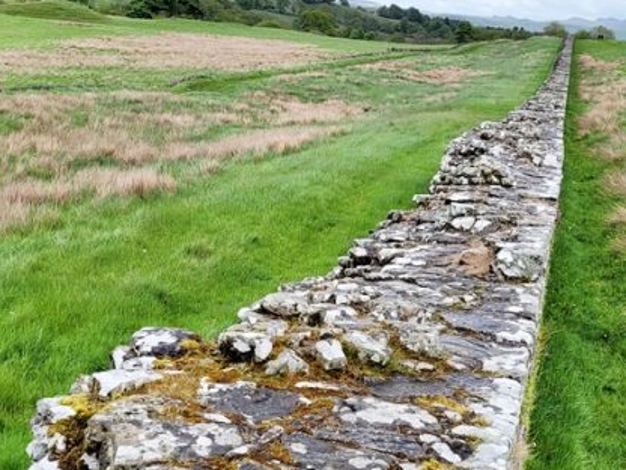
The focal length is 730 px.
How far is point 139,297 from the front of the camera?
23.2 ft

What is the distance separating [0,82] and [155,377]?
3645 centimetres

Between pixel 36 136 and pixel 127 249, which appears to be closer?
pixel 127 249

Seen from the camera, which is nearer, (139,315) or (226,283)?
(139,315)

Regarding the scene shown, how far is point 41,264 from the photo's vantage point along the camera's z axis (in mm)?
7868

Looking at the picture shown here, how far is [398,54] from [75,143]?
60.5 meters

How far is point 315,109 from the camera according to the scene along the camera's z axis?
1175 inches

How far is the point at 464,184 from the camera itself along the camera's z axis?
10.3 m

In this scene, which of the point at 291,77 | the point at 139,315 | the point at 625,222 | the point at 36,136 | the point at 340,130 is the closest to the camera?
the point at 139,315

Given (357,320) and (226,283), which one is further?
(226,283)

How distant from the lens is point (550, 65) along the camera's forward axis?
54.1 meters

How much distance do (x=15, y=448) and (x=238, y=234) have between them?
5994 millimetres

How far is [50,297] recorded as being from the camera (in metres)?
6.67

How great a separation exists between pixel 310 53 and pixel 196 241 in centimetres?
6160

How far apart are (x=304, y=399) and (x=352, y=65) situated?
2192 inches

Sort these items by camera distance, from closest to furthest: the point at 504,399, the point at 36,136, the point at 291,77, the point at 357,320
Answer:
the point at 504,399
the point at 357,320
the point at 36,136
the point at 291,77

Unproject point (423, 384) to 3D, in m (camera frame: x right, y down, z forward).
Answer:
(0.66, 0.90, 4.31)

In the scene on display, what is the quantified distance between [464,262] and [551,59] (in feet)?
194

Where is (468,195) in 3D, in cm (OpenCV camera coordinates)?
(203, -52, 941)

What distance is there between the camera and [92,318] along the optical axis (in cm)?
642

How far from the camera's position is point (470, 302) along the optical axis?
5.73m

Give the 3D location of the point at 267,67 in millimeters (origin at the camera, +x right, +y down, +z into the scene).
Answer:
(-3269, -12020, 52467)

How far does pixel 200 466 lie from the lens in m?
3.29
